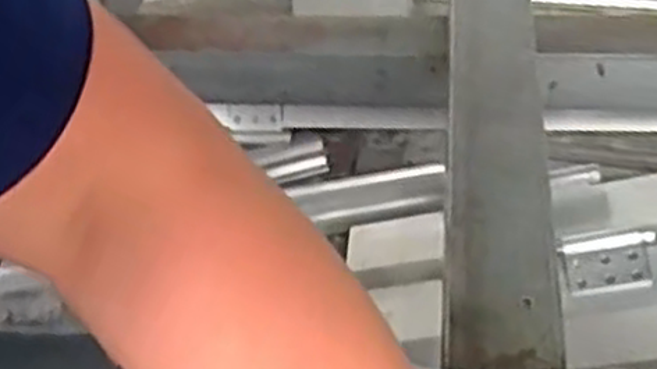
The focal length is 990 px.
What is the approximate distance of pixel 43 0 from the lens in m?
0.31

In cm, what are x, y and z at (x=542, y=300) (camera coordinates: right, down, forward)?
(14.8, 8.0, 71.0)

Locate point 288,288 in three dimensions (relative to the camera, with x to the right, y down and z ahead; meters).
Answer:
(-0.014, 0.036, 0.341)

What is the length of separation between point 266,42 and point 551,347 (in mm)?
537

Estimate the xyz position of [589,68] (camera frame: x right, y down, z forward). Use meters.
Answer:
(0.279, -0.125, 1.084)

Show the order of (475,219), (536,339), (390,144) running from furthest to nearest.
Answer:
(390,144) > (475,219) > (536,339)

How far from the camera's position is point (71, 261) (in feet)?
1.09

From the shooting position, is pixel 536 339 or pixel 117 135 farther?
pixel 536 339

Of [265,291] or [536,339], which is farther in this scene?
[536,339]

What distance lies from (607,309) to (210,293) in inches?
31.12

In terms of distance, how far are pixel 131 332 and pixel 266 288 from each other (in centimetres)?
4.9

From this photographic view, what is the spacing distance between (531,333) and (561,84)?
0.47 m

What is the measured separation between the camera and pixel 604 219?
45.61 inches

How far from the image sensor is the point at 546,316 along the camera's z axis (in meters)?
0.70

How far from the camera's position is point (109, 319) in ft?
1.13

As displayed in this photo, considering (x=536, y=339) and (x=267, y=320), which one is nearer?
(x=267, y=320)

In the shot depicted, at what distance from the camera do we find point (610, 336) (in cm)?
105.7

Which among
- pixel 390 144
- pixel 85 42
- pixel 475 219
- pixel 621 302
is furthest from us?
pixel 390 144

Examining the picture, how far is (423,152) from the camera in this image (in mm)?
1472

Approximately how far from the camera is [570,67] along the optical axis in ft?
3.57

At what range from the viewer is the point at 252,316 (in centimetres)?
33.2

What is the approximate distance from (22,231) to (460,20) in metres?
0.70

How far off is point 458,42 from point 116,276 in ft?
2.13
